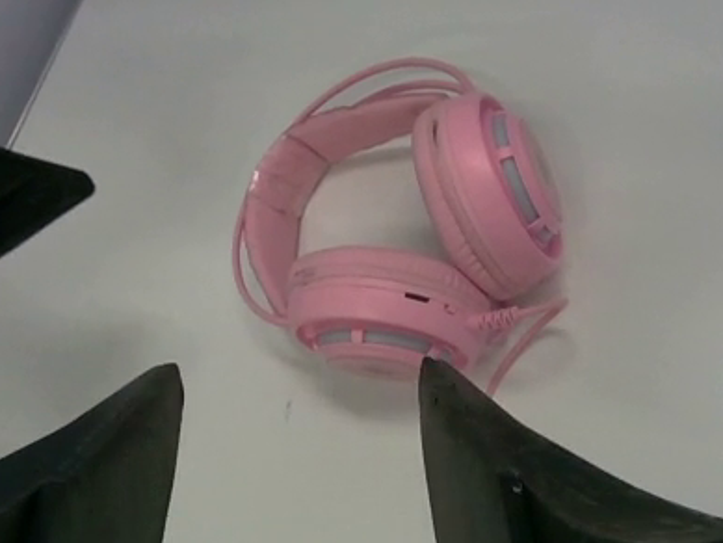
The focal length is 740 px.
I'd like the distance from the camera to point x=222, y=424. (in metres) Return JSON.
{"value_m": 0.471}
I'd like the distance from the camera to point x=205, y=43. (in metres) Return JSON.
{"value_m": 0.621}
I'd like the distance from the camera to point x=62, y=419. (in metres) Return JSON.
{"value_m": 0.542}
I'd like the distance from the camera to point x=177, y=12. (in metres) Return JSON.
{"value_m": 0.657}
